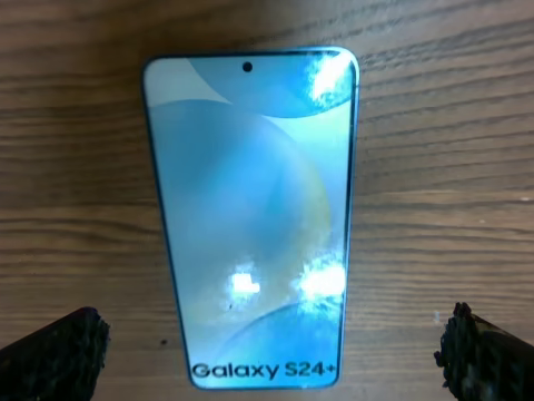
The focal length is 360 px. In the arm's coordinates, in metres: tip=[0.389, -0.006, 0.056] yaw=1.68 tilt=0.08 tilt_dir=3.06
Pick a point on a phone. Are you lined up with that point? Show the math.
Phone: pixel (250, 111)
Where the gripper would land: (276, 232)
Offset right in the image ≈ -0.009 m
Offset up in the image ≈ 0.048 m
Image right, in the arm's axes = (cos(yaw), sin(yaw)) = (cos(1.68), sin(1.68)) = (-0.109, 0.994)
Image up, in the arm's axes = (-sin(yaw), cos(yaw)) = (-0.994, -0.109)
Move = offset right × image right + offset up × image up = -0.009 × (-0.109, 0.994) + 0.048 × (-0.994, -0.109) = (-0.047, -0.014) m
New position = tip + move = (0.389, -0.006) + (-0.047, -0.014) = (0.342, -0.020) m
Length of the move = √((-0.047)² + (-0.014)²) = 0.049 m
Lined up (within 0.02 m)? 0.049 ≥ 0.02, so no
